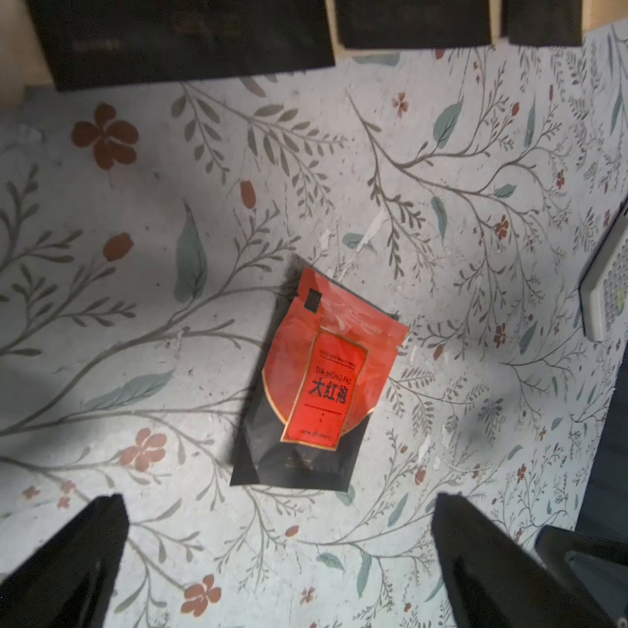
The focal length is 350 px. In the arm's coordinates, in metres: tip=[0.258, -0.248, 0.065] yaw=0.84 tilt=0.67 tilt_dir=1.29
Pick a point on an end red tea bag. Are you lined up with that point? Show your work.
End red tea bag: at (333, 351)
Where the gripper would land if it went straight down: (199, 431)
Offset right in the image ≈ 0.066 m
Offset up in the image ≈ 0.020 m
Image right, in the arm's axes = (cos(yaw), sin(yaw)) = (cos(0.84), sin(0.84)) = (0.667, 0.745)
Image up, in the arm's axes = (-sin(yaw), cos(yaw)) = (-0.745, 0.667)
Move = offset right * image right + offset up * image up = 0.066 * (0.667, 0.745) + 0.020 * (-0.745, 0.667) = (0.029, 0.063) m
Target = tip + move = (0.258, -0.248) + (0.029, 0.063) = (0.287, -0.185) m
Distance to move = sqrt(0.029^2 + 0.063^2) = 0.069 m
Lined up (within 0.02 m)? 0.069 >= 0.02, so no
